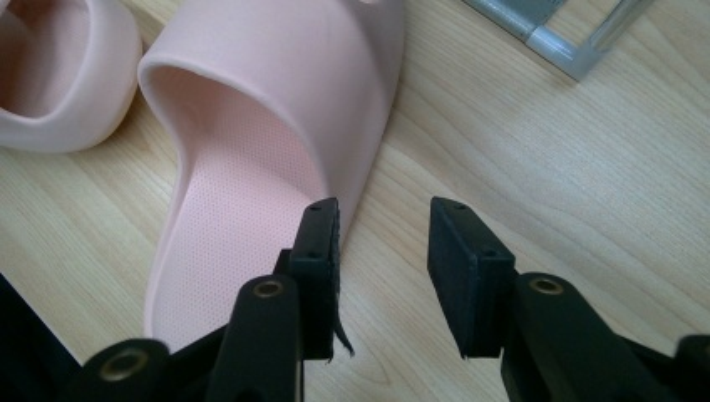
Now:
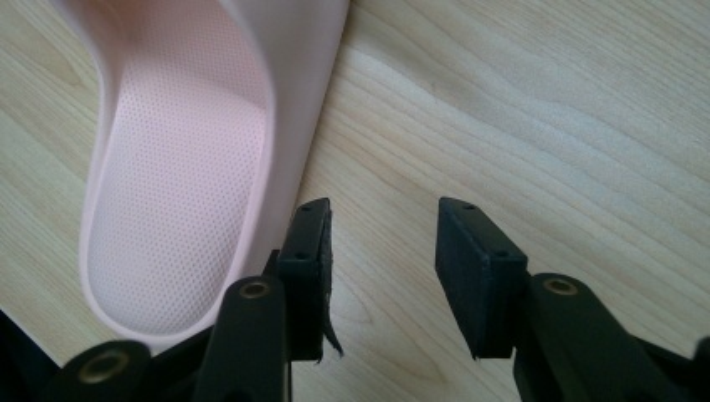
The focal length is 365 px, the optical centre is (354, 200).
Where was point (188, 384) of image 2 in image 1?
on the gripper
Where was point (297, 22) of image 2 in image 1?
[351, 139]
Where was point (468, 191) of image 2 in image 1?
hidden
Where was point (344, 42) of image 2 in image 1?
[383, 140]
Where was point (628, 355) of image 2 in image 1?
on the gripper
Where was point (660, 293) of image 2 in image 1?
hidden
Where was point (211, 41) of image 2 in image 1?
[273, 135]
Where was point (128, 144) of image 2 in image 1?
[196, 218]
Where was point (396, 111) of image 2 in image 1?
[422, 203]
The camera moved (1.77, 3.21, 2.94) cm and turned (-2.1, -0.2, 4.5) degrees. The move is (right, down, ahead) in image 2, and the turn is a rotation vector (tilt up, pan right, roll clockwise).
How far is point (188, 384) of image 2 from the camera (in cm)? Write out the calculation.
In image 1: it moves with the camera, so can't triangulate
Estimated depth ~ 6.1 cm
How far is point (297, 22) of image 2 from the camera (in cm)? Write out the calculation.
In image 1: (351, 139)
Lens distortion: small
Corrected for the turn = (351, 139) rotated by (2.1, 0.2, -4.5) degrees = (347, 126)
Parallax in y = 126 - 22 = 104 px
Pixels from centre = 126 - 200 = -74 px
Depth = (focal length * move down - pixels from centre * move ahead) / parallax = (365 * 3.21 - (-74) * 2.94) / 104 = (1171.65 - (-217.56)) / 104 = 1389.21 / 104 = 13.4 cm
